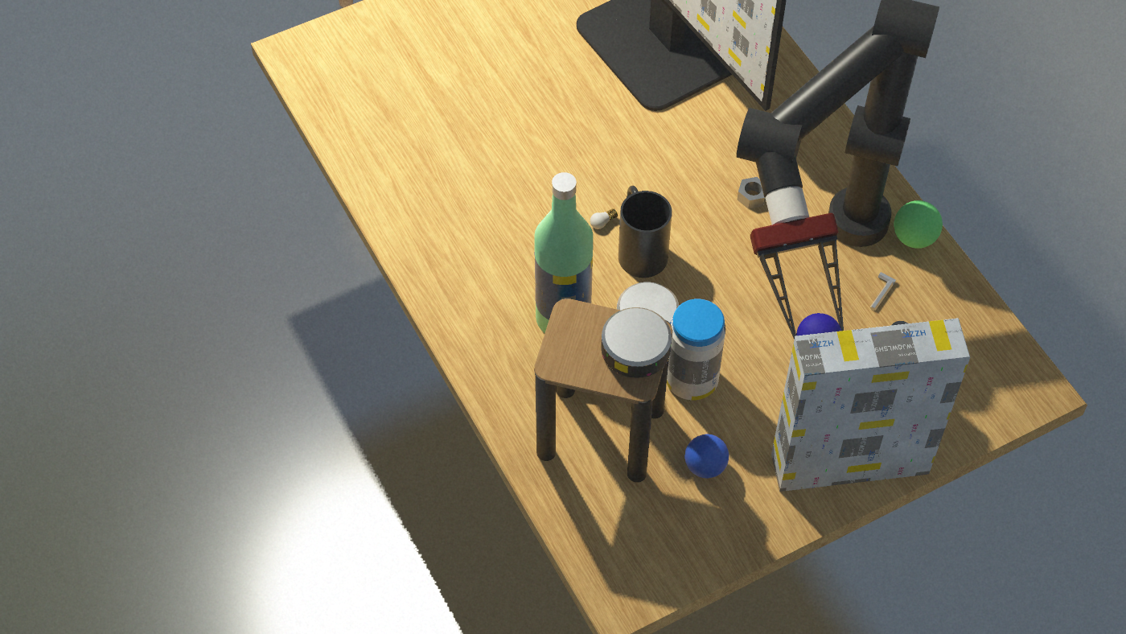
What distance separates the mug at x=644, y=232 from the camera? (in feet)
around 8.1 feet

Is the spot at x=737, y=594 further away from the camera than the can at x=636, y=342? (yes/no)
yes

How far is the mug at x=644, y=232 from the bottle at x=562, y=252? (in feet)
around 0.6 feet

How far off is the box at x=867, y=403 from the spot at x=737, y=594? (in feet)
around 2.8 feet

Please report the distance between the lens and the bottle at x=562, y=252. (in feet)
around 7.7 feet

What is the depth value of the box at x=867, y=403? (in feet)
around 7.2 feet

